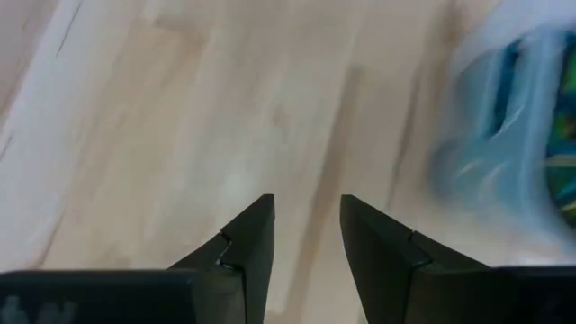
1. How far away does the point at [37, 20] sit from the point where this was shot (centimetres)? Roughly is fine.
17
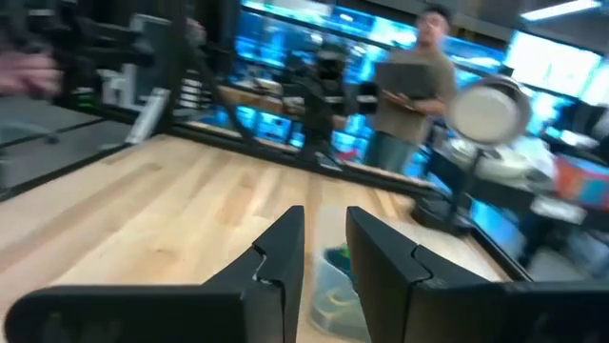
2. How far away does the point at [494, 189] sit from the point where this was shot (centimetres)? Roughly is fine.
123
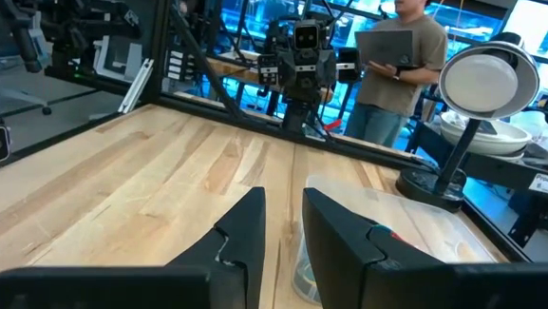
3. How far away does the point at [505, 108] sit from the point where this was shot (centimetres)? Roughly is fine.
48
